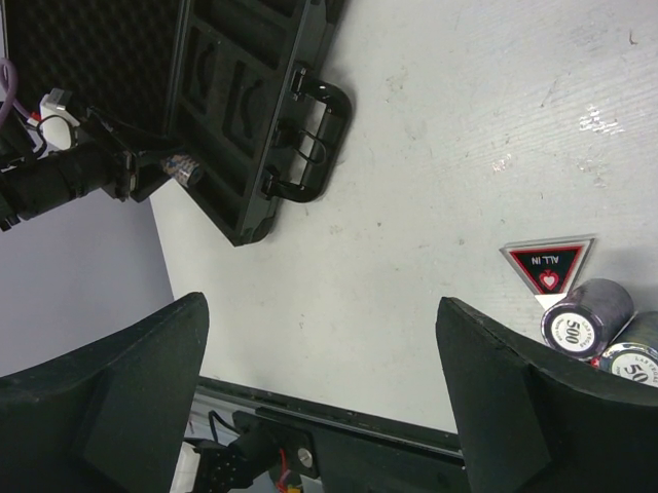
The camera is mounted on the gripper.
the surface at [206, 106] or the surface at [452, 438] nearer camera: surface at [452, 438]
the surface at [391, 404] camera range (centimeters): 50.6
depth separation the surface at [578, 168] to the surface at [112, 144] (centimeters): 20.9
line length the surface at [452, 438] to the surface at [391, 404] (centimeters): 7.8
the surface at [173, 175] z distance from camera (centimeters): 60.3
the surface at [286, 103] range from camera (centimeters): 45.7
